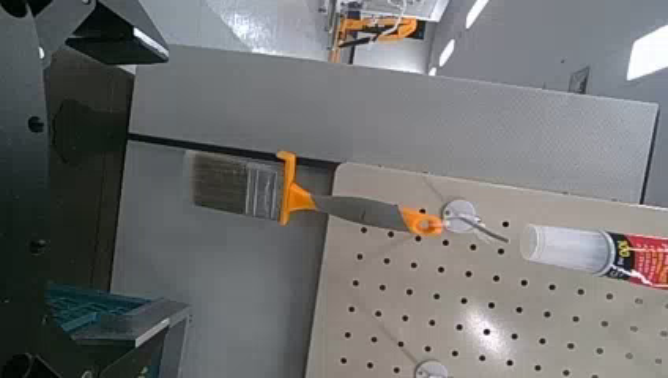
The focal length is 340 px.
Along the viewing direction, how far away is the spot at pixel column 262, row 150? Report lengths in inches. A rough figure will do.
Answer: 15
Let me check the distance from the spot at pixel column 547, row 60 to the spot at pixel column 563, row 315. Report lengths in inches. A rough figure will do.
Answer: 106
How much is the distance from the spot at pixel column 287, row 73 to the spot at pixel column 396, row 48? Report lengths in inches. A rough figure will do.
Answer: 149
